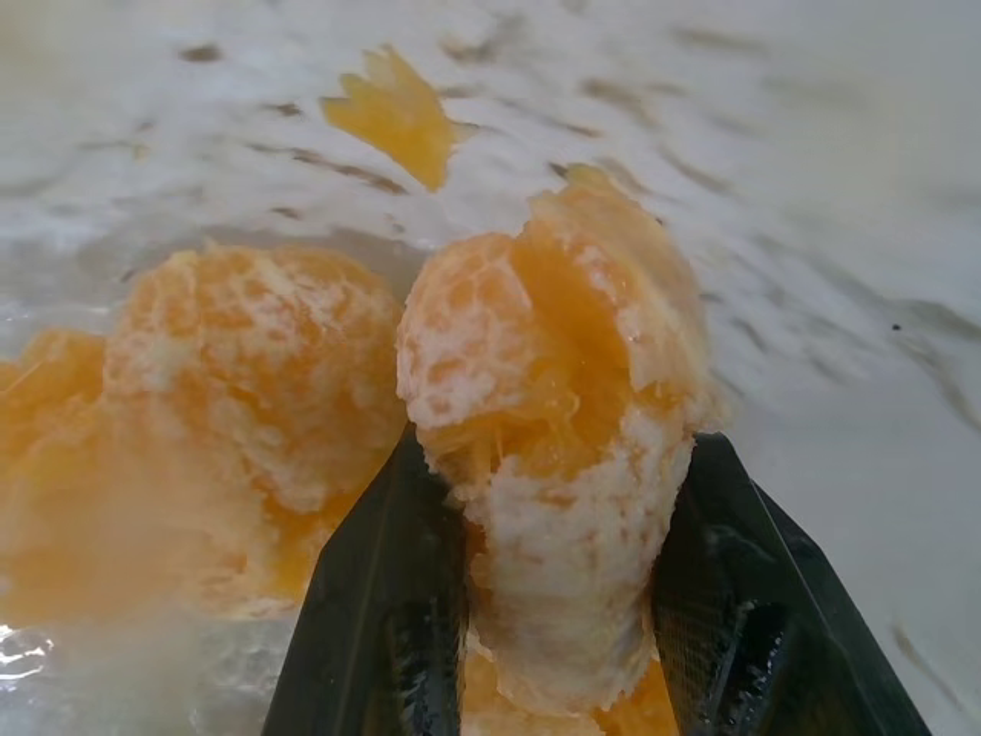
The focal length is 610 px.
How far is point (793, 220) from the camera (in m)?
0.09
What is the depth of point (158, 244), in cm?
9.3
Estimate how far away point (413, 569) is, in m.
0.06
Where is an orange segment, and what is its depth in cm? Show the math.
Position in the image: (393, 111)
Edge pixels: (348, 73), (445, 170)
Apparent span = sqrt((445 - 348)**2 + (170 - 73)**2) = 137 px
Real span ~ 2.1 cm
Distance = focal length * real span / apparent span = 610 * 2.1 / 137 = 9.4 cm
